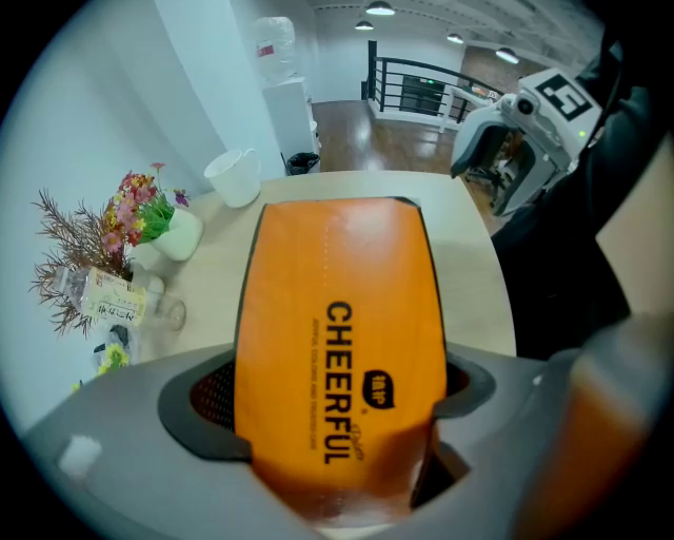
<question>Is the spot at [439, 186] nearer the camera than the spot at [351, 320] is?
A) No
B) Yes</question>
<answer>A) No</answer>
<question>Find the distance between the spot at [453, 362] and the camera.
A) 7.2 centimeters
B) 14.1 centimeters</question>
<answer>A) 7.2 centimeters</answer>
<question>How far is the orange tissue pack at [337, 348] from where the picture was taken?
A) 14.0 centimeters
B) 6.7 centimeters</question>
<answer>B) 6.7 centimeters</answer>
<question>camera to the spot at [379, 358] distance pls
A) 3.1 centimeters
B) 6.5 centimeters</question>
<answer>B) 6.5 centimeters</answer>
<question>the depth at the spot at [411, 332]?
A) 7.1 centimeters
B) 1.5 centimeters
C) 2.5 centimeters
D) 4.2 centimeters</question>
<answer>A) 7.1 centimeters</answer>
